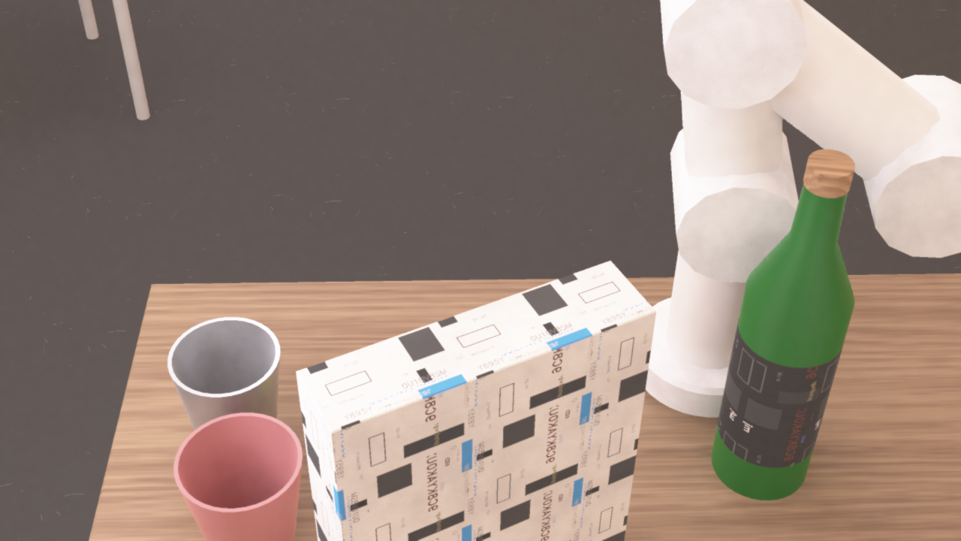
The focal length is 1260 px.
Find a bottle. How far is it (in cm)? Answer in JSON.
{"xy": [787, 343], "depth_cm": 87.1}
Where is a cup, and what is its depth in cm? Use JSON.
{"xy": [226, 369], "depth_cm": 101.5}
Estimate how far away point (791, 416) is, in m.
0.919
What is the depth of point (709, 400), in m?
1.029
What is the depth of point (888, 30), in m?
3.064
